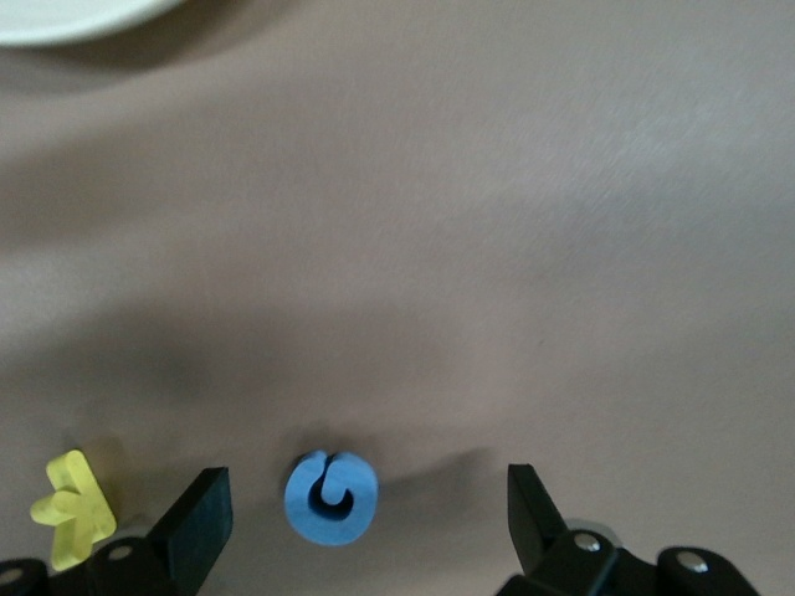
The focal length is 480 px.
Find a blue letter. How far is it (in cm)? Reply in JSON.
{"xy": [331, 498], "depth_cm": 16.3}
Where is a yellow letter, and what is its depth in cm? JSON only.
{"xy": [77, 508], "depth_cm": 16.1}
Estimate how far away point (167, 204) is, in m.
0.164
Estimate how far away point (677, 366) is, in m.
0.165
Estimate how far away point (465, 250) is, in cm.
16.3
